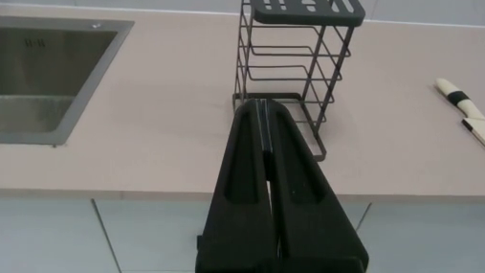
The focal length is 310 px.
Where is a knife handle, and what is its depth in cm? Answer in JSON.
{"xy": [454, 95], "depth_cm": 54.1}
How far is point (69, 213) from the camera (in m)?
0.37
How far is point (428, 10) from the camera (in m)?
0.83
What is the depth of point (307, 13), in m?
0.28
